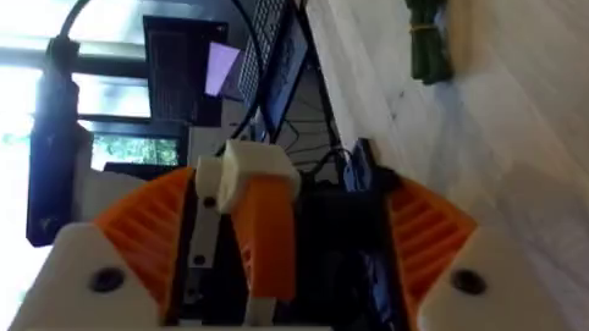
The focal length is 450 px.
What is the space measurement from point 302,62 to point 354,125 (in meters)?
0.421

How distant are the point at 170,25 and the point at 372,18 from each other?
138.3cm

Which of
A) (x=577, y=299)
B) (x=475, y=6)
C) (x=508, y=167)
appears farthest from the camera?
(x=475, y=6)

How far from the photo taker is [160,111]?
218.2 cm

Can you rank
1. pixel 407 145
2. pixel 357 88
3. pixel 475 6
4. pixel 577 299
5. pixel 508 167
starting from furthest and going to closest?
pixel 357 88
pixel 407 145
pixel 475 6
pixel 508 167
pixel 577 299

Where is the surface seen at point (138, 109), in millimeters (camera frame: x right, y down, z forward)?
(-1209, -437, 3412)

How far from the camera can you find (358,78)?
56.2 cm

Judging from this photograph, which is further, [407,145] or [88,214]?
[407,145]

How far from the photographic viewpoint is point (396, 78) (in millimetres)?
456

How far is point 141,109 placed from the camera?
11.220 ft

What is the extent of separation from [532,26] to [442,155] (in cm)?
12.1

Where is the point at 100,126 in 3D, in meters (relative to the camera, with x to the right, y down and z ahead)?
(-1.453, -0.294, 3.290)

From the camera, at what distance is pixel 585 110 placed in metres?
0.238

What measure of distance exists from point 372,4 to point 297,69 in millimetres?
462

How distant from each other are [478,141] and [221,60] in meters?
1.575

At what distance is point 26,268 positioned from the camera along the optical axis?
2.808 metres

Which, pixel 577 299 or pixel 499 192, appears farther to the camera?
pixel 499 192

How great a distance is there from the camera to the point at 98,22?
10.189ft

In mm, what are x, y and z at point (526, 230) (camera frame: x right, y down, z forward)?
(139, 39, 276)

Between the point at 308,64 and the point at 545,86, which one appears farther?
the point at 308,64

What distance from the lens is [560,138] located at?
25.3 cm

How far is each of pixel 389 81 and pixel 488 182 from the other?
192 millimetres

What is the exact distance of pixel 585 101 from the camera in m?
0.238
